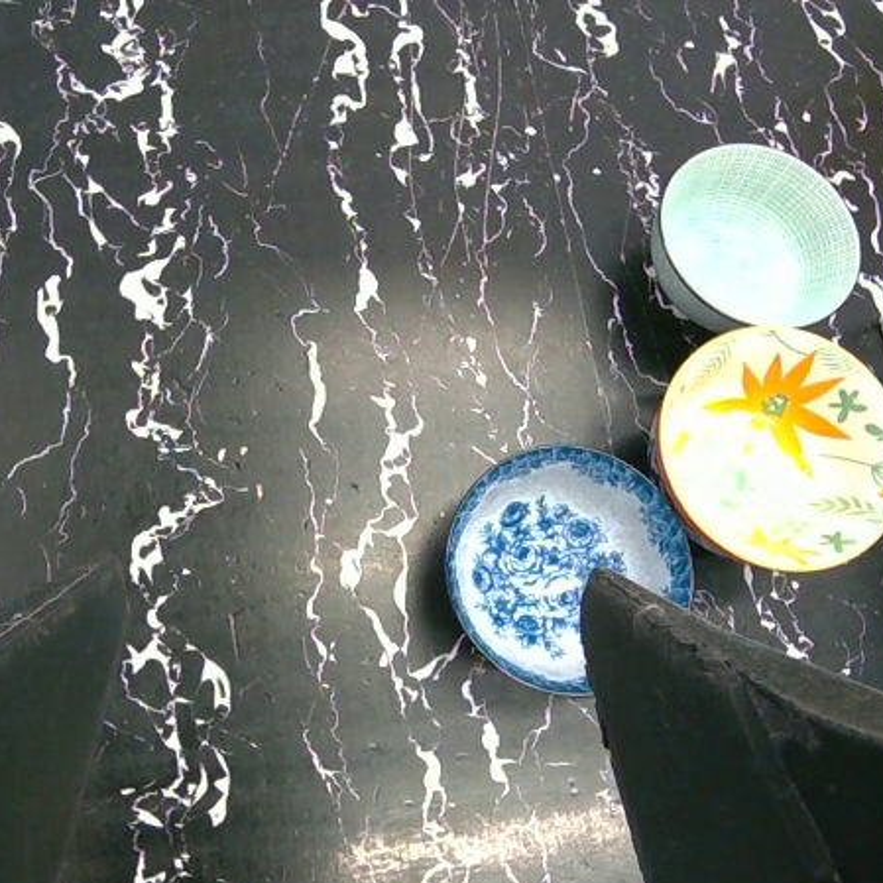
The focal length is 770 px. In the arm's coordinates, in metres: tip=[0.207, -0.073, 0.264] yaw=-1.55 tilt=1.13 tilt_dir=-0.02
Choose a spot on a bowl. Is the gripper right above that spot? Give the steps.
Bowl: at (756, 236)
Going straight down, the gripper lands at: (310, 640)
Error right in the image ≈ 0.248 m
Error up in the image ≈ 0.227 m
Image right, in the arm's axes = (cos(yaw), sin(yaw)) = (cos(-1.55), sin(-1.55)) = (0.021, -1.000)
Image up, in the arm's axes = (-sin(yaw), cos(yaw)) = (1.000, 0.021)
Move = error right × image right + error up × image up = 0.248 × (0.021, -1.000) + 0.227 × (1.000, 0.021) = (0.232, -0.243) m
New position = tip + move = (0.207, -0.073) + (0.232, -0.243) = (0.439, -0.316) m
Length of the move = √(0.232² + (-0.243)²) = 0.336 m
Lined up (within 0.02 m)? 0.336 ≥ 0.02, so no
